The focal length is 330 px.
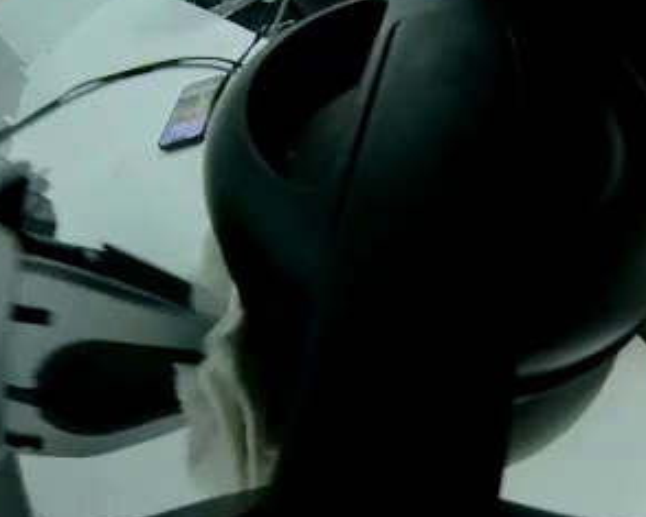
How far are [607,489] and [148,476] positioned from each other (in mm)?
371

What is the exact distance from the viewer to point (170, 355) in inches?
4.28

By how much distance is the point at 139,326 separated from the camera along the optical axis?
9.8cm

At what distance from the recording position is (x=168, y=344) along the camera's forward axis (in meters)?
0.106

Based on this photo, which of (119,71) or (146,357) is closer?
(146,357)

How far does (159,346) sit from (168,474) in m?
0.211

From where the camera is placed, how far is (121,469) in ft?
0.796

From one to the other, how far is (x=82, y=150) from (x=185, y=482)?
581 millimetres

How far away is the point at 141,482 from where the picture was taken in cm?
23.3

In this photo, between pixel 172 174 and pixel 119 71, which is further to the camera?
pixel 119 71

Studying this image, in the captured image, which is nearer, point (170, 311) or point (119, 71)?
point (170, 311)

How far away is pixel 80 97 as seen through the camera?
674 millimetres

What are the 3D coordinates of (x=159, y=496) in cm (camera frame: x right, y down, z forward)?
(-14.6, 19.5, 22.4)

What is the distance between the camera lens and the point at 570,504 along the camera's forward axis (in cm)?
15.1

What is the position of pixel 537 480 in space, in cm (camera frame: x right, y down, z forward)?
(14.7, 14.8, 16.7)

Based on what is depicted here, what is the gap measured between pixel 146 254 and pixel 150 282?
0.287 metres

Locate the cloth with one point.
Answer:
[227, 392]

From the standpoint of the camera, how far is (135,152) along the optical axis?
0.469 meters
